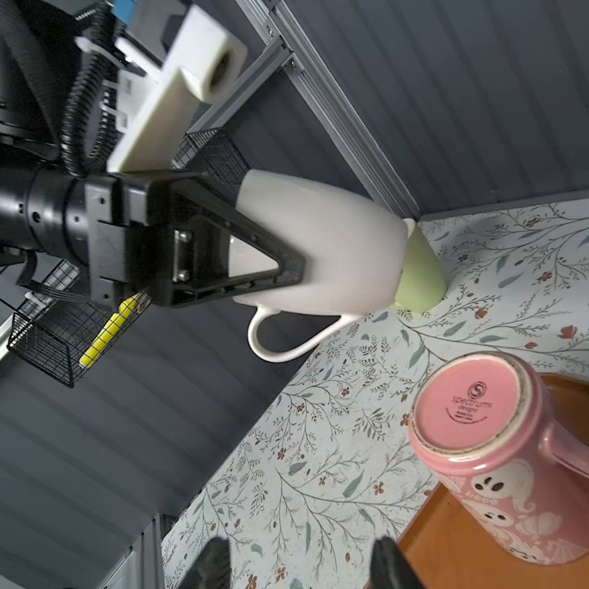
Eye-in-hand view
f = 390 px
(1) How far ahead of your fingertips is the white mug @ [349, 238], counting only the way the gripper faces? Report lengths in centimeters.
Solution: ~15.8 centimeters
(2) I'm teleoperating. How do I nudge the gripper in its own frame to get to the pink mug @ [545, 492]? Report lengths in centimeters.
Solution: right 14.1 centimeters / down 8.6 centimeters / forward 9.6 centimeters
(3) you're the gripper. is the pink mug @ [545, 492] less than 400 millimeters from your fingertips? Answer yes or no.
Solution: yes
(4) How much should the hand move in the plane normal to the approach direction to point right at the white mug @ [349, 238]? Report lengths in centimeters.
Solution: right 3.0 centimeters / up 3.5 centimeters
